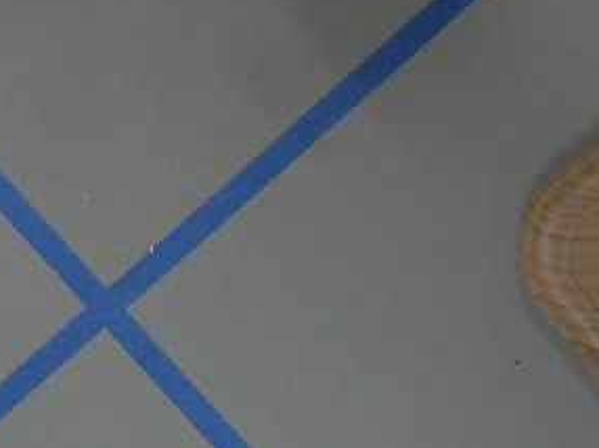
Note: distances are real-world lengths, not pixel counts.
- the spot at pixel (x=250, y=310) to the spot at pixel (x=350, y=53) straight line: 97 millimetres
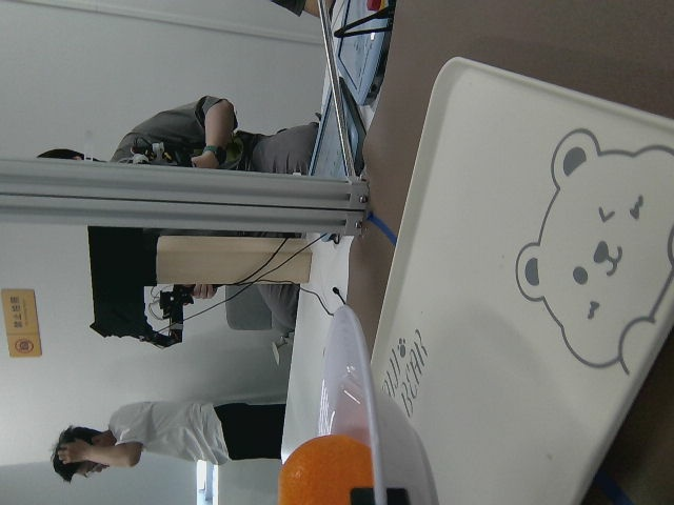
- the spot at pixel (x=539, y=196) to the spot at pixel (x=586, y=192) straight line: 37 millimetres
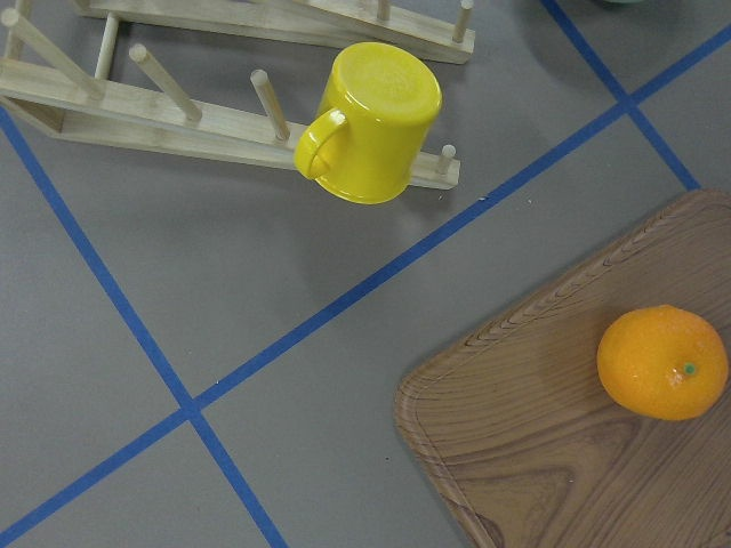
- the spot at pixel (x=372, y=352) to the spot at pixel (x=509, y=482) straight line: 130 millimetres
